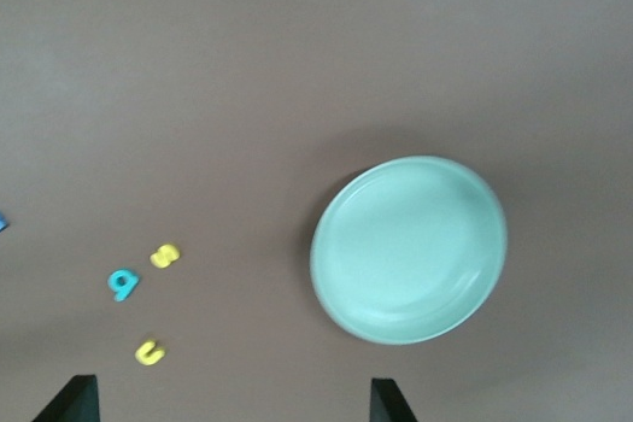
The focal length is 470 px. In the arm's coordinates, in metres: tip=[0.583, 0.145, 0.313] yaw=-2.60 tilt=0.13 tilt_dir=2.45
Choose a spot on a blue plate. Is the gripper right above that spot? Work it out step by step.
Blue plate: pixel (406, 258)
Spot straight below the gripper: (241, 205)
Offset right in the image ≈ 0.172 m
Offset up in the image ≈ -0.061 m
Image right, in the arm's axes = (cos(yaw), sin(yaw)) = (cos(-2.60), sin(-2.60)) = (-0.857, -0.516)
Image up, in the arm's axes = (-sin(yaw), cos(yaw)) = (0.516, -0.857)
Move = offset right × image right + offset up × image up = 0.172 × (-0.857, -0.516) + (-0.061) × (0.516, -0.857) = (-0.179, -0.036) m
Target = tip + move = (0.583, 0.145) + (-0.179, -0.036) = (0.404, 0.109) m
Length of the move = √((-0.179)² + (-0.036)²) = 0.183 m
Lined up (within 0.02 m)? 0.183 ≥ 0.02, so no
